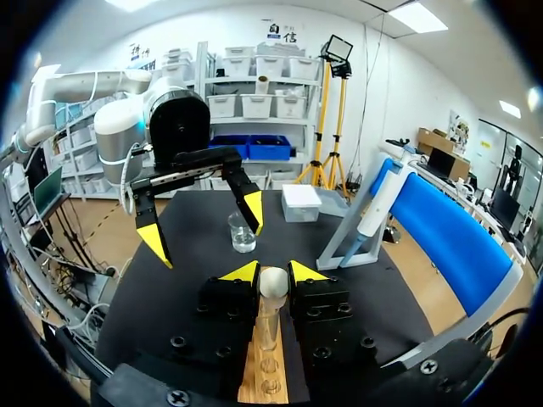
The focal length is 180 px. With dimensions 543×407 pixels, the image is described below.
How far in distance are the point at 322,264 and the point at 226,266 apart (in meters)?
0.218

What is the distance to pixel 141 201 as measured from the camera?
13.8 cm

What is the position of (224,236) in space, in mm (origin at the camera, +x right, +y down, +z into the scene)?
(-138, 103, 467)

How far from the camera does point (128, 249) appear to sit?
47.71 inches

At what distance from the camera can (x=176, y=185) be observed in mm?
189

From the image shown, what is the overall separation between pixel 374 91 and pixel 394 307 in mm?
2703

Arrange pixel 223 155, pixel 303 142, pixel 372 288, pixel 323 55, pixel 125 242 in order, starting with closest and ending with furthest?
pixel 223 155 < pixel 372 288 < pixel 323 55 < pixel 125 242 < pixel 303 142

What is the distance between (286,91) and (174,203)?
137.7cm

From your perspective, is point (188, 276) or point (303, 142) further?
point (303, 142)

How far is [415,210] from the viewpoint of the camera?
180mm

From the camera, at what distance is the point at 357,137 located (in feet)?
7.448

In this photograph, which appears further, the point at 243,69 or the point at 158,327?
the point at 243,69

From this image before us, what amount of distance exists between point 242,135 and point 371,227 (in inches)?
84.62

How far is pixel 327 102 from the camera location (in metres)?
1.987

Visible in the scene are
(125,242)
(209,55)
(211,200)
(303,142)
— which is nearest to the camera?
(211,200)

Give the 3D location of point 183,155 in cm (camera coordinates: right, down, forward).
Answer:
(-10.3, -4.8, 17.8)

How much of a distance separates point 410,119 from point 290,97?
225.9cm

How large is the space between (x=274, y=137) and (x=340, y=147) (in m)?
0.954

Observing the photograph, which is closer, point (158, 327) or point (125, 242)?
point (158, 327)

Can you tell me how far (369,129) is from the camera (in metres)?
2.231

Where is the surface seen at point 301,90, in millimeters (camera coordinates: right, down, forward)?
(233, -957, 1368)

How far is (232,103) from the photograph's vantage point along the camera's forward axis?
59.72 inches

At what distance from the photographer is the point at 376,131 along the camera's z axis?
7.379 feet
